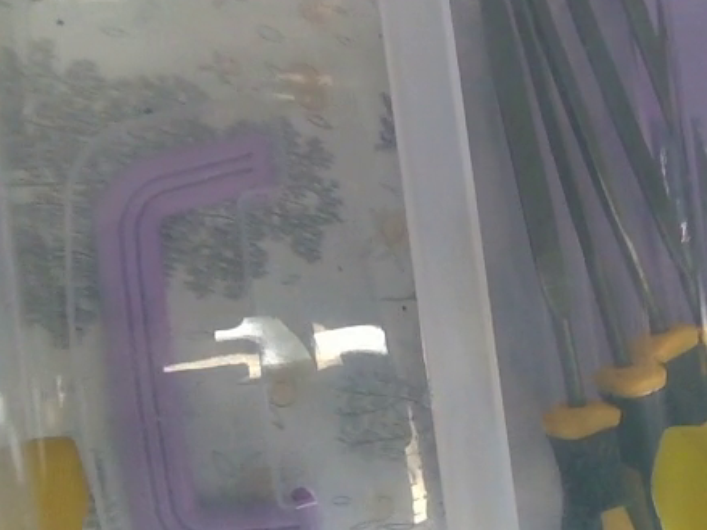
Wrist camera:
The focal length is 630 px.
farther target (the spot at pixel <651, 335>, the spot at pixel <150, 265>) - the spot at pixel <651, 335>
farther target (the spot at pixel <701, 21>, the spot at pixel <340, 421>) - the spot at pixel <701, 21>
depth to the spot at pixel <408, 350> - 21.7 cm
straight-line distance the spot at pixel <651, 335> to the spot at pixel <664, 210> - 4.9 cm
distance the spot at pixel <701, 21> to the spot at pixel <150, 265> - 23.3 cm
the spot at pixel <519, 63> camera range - 23.1 cm
